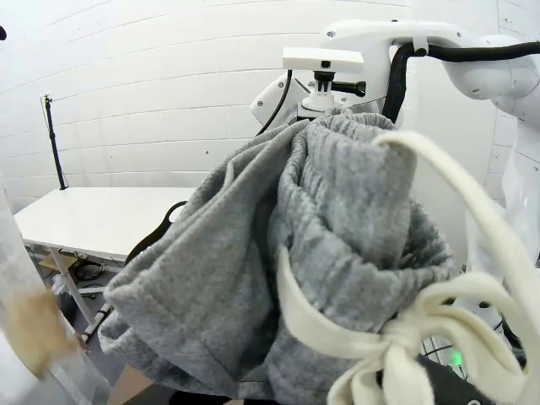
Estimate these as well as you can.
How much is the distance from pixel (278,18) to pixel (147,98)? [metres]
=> approximately 0.83 meters
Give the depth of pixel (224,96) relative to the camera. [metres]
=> approximately 1.51 meters
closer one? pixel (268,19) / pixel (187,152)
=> pixel (268,19)
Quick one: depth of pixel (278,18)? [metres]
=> approximately 1.33 meters
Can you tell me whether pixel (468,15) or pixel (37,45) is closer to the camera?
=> pixel (468,15)
